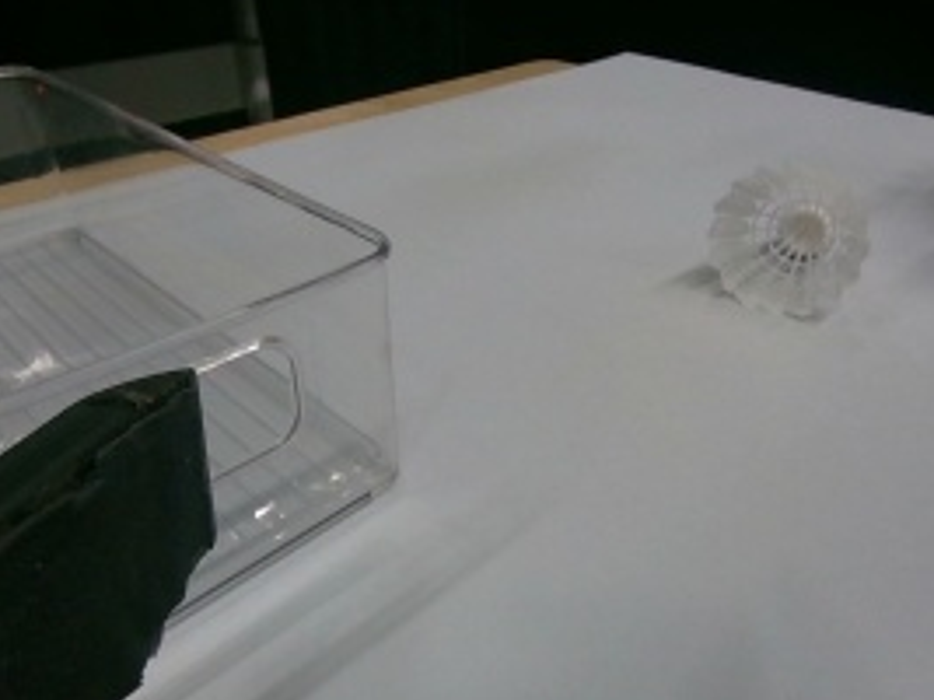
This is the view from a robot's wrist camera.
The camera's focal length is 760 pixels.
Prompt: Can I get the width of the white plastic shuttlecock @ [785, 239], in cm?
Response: 6.1cm.

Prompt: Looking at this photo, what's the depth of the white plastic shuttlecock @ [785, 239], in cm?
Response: 31.7cm.

